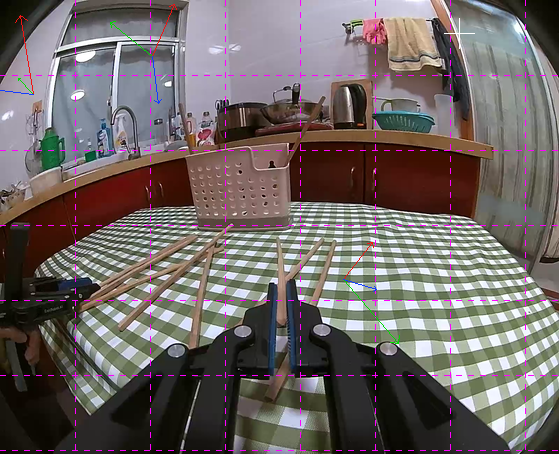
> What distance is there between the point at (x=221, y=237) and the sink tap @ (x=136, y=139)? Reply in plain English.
~1.16 meters
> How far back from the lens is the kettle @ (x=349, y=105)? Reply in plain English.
Its depth is about 0.73 meters.
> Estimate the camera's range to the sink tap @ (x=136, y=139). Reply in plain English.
0.99 meters from the camera.
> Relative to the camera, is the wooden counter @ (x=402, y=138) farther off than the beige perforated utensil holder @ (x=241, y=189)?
yes
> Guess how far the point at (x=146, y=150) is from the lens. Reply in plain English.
It's about 1.16 meters away.
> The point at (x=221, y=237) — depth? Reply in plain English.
It's about 0.36 meters away.
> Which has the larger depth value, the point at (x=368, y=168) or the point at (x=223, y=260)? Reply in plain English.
the point at (x=368, y=168)
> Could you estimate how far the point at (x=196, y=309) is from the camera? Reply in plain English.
It's roughly 0.19 meters from the lens.
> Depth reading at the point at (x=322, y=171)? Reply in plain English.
0.71 meters.
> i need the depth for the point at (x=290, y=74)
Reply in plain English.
Close to 1.17 meters.
